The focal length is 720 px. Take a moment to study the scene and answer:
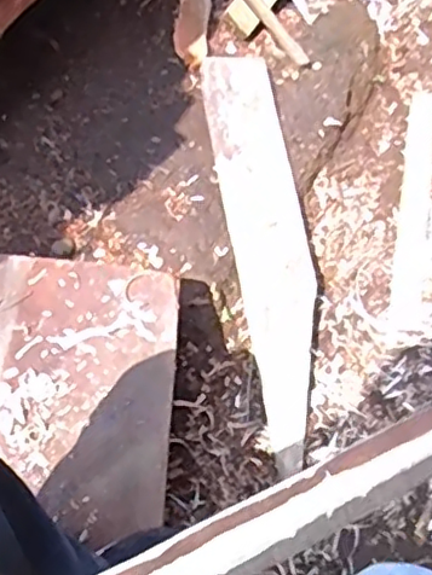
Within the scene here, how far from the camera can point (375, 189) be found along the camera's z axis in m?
1.26

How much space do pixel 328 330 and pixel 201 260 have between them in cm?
23.2

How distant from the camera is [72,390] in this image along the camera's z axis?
0.85 meters

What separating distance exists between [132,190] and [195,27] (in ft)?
1.11

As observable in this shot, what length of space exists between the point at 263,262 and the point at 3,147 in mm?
436

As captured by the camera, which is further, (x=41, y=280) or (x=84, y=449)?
(x=41, y=280)

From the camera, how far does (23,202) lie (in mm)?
1096

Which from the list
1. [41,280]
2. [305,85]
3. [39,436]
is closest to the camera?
[39,436]

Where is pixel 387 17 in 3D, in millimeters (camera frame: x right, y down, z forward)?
(316, -495, 1423)

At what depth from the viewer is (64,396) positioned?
0.85 metres

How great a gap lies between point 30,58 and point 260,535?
107.5 centimetres

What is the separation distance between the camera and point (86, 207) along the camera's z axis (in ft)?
3.63

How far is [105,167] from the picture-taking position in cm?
115.3

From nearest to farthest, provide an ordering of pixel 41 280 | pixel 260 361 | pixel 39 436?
pixel 39 436, pixel 41 280, pixel 260 361

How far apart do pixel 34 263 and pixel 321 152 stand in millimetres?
531

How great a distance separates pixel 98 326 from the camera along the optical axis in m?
0.90

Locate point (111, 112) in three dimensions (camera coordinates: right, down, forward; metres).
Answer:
(-0.168, -0.278, 1.195)

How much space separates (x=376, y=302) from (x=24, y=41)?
2.339 ft

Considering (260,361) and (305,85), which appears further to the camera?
(305,85)

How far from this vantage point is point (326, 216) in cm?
120.7

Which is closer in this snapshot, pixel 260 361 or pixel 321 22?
pixel 260 361

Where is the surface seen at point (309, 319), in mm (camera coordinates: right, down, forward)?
(139, 50, 1097)

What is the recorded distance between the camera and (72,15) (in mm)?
1264
